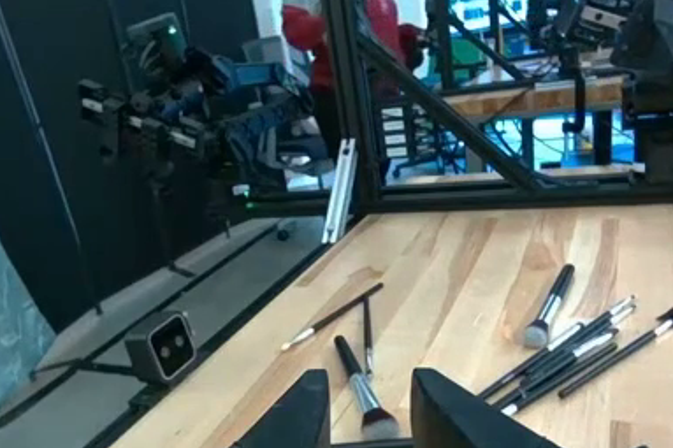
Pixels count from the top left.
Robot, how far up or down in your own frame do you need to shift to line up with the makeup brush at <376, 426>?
5.7 inches down
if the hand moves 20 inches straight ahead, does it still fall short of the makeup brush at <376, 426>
no
